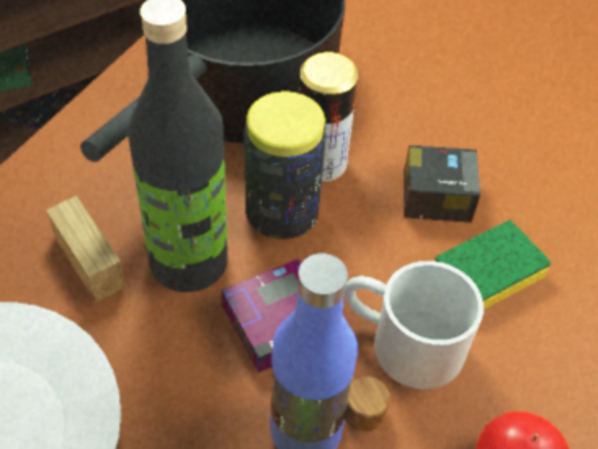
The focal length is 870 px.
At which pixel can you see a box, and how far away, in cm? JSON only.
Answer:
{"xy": [441, 183], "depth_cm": 84.0}

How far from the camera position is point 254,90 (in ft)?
2.811

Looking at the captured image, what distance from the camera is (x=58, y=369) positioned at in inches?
29.21

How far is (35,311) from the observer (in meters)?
0.761

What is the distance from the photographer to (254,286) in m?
0.780

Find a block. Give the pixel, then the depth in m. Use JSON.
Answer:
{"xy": [87, 248], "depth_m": 0.778}

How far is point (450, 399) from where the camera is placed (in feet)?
2.474

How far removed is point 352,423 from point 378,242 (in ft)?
0.636

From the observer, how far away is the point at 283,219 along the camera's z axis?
0.815 m

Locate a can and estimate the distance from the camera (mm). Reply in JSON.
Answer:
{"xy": [335, 102], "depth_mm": 797}

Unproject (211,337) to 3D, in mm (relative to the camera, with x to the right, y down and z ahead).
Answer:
(-79, 101, 779)

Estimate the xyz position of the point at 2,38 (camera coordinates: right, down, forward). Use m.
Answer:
(-0.657, -0.413, 1.867)

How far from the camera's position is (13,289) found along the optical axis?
79.8cm

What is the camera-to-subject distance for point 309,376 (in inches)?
23.59

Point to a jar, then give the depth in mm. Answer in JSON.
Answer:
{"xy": [283, 165], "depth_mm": 753}
